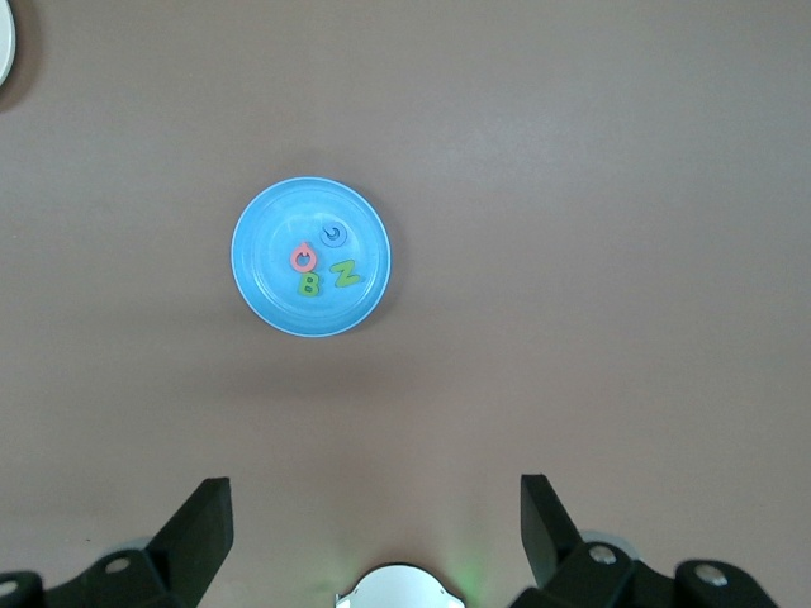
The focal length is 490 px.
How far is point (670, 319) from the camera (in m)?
0.63
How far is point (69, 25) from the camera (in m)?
0.58
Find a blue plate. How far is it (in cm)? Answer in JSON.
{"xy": [311, 250], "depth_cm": 62.0}
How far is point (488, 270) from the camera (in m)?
0.63
